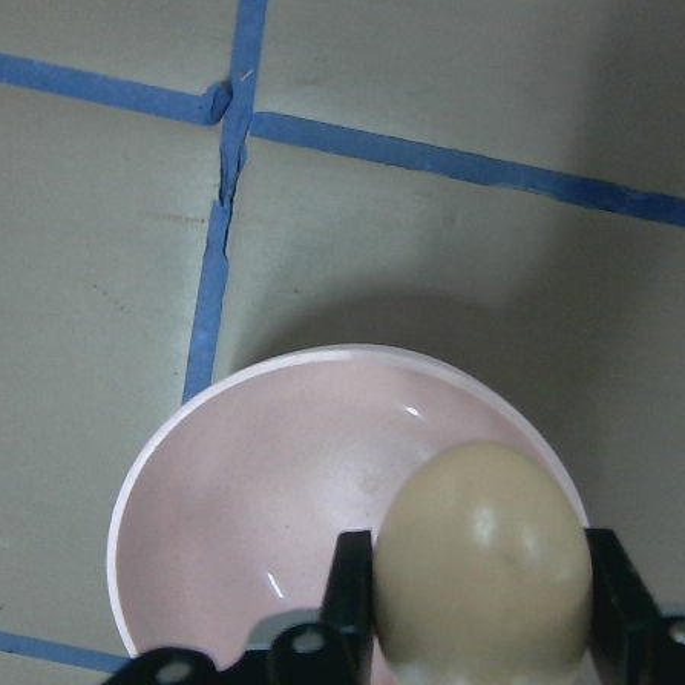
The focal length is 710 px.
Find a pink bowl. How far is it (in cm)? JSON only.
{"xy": [294, 454], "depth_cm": 27.1}
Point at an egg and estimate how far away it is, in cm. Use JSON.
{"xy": [481, 550], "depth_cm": 12.5}
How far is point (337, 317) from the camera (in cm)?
27.0
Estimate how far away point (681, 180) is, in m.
0.26
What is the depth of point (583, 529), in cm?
14.7
